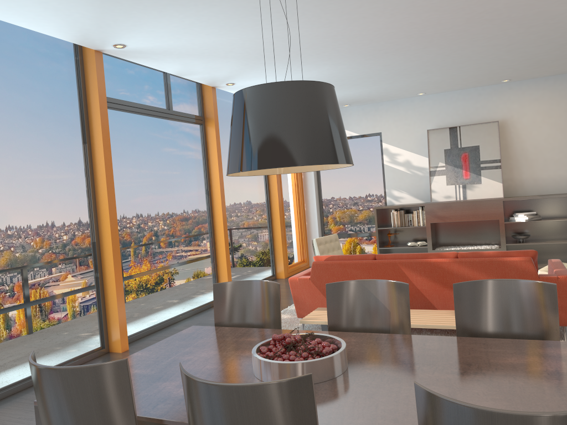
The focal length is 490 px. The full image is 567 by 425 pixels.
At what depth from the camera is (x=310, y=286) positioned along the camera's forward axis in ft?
16.6

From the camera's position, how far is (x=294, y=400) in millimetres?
1415

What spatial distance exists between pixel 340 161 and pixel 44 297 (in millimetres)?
3669

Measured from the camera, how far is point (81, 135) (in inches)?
199

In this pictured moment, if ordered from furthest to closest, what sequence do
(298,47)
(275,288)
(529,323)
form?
(298,47)
(275,288)
(529,323)

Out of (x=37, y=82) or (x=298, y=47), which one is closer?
(x=37, y=82)

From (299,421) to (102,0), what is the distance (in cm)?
364

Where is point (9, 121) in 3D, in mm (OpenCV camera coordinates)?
(-2416, -766, 4333)

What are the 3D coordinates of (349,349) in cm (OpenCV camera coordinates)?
(33, 70, 242)

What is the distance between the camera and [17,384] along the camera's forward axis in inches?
167

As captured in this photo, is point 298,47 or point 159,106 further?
point 159,106

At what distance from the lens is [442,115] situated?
9.01 metres

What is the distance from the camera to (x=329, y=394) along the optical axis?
1.90 meters

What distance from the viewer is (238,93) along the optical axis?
2.06 m

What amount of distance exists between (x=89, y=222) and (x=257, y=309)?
8.96 feet

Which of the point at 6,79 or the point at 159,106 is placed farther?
the point at 159,106

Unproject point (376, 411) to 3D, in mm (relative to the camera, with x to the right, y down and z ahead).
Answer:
(327, 713, 1723)

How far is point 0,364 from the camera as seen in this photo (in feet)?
13.5

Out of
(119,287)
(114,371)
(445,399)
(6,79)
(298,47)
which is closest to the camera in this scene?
(445,399)

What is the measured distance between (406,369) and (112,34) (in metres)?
4.05

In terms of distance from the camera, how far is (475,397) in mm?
1769

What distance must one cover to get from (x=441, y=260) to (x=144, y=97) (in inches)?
155

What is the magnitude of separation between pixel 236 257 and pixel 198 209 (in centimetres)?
123
